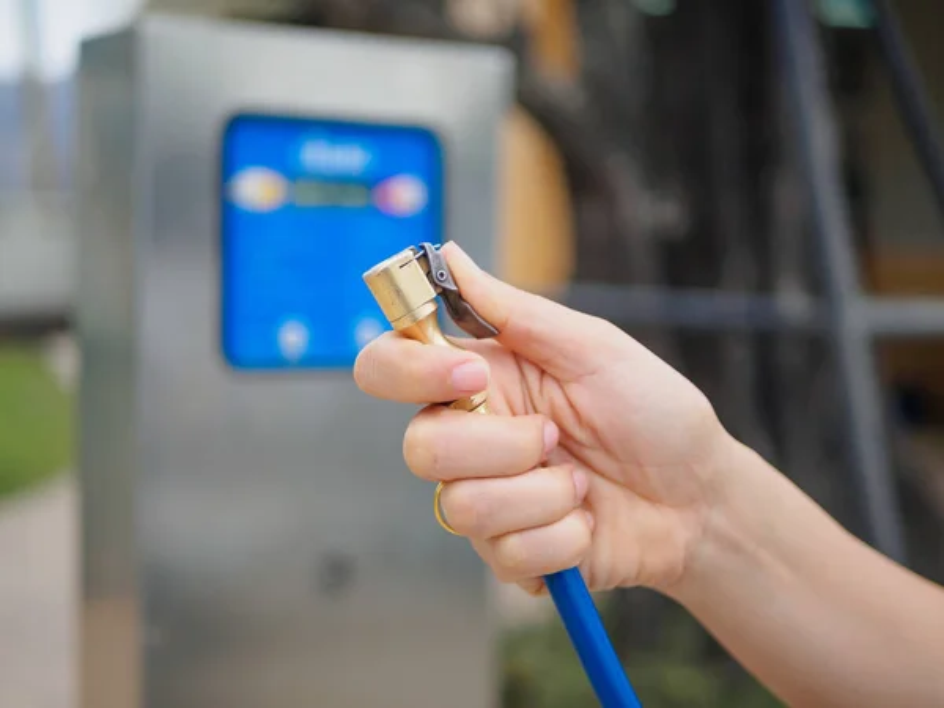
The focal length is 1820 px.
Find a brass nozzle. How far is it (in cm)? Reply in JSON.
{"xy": [414, 307], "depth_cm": 47.4}
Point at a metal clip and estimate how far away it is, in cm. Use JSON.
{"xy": [453, 296], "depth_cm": 49.5}
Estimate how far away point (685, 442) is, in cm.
56.4
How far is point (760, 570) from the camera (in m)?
0.588
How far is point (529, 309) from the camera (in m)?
0.522
